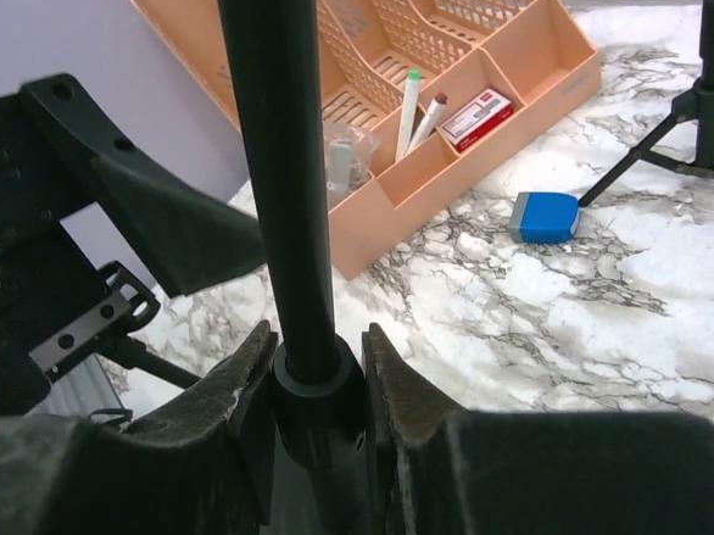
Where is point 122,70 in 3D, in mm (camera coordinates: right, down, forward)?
(-297, -250, 595)

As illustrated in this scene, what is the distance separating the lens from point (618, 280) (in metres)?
0.37

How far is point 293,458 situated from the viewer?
11.7 cm

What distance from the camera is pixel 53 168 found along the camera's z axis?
0.19 m

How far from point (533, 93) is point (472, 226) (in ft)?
0.57

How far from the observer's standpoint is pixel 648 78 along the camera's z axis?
46.2 centimetres

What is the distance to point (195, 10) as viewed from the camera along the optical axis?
567 mm

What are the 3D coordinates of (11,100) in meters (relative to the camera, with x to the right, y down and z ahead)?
(-0.132, -0.064, 0.179)

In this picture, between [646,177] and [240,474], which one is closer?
[240,474]

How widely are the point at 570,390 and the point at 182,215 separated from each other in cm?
29.7

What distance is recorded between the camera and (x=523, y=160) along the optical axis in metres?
0.48

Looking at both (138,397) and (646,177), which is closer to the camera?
(646,177)

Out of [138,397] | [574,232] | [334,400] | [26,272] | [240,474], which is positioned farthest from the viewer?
[138,397]

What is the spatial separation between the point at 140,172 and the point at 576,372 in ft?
1.04

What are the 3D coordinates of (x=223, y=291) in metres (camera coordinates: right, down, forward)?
(-0.166, 0.030, 0.591)

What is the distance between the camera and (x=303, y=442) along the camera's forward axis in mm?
109

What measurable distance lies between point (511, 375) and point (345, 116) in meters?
0.44

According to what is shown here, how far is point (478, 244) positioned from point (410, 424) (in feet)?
1.30

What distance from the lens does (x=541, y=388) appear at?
0.35 meters

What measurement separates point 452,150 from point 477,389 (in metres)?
0.23

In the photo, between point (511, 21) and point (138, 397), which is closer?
point (511, 21)

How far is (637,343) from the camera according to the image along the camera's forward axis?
1.114 feet

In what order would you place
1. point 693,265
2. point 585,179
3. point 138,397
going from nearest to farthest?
point 693,265
point 585,179
point 138,397
